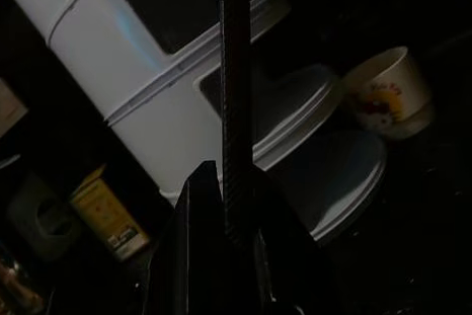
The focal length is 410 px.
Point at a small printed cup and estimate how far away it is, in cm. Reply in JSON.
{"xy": [388, 92], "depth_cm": 43.7}
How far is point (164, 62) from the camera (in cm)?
36.0
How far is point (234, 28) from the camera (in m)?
0.079
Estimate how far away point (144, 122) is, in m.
0.394
